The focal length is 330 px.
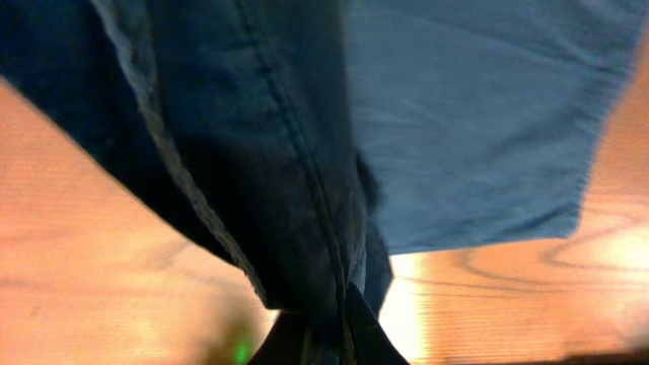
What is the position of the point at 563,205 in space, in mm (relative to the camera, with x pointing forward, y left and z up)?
(329, -239, -22)

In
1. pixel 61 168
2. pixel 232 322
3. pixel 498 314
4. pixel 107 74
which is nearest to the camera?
pixel 107 74

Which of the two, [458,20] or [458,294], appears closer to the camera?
[458,20]

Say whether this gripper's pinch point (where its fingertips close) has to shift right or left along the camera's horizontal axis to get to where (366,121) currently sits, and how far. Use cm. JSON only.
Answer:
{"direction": "right", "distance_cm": 3.5}

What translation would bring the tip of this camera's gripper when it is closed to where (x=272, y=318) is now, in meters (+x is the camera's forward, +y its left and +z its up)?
(0.256, 0.057, -0.111)

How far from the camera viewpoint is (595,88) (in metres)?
0.288

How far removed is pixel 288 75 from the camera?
26.0 cm

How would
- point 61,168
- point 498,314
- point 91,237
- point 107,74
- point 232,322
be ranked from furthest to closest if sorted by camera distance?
point 498,314 → point 232,322 → point 91,237 → point 61,168 → point 107,74

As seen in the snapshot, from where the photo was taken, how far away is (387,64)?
0.265 m

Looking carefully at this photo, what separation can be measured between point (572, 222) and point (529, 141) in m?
0.110

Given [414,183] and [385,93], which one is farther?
[414,183]

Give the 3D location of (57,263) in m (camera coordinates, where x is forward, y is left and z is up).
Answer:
(0.307, 0.254, -0.075)

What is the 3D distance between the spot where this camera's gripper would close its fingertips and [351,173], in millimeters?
196

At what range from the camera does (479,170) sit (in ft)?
1.007

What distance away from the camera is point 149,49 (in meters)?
0.251

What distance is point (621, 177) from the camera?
12.71 inches

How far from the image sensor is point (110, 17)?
0.784 ft

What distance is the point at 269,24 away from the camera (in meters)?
0.249

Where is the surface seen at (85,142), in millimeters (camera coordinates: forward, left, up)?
(270, 200, 34)

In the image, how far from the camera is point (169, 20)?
24.6 centimetres

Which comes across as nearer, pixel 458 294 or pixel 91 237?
pixel 91 237

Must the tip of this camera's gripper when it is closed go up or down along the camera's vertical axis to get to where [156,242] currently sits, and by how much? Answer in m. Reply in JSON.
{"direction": "down", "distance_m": 0.022}

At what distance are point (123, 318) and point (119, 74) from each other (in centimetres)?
24.4

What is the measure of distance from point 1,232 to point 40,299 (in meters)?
0.076

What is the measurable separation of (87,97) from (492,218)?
0.376 m

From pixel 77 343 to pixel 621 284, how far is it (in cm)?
60.2

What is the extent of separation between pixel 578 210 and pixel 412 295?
0.191m
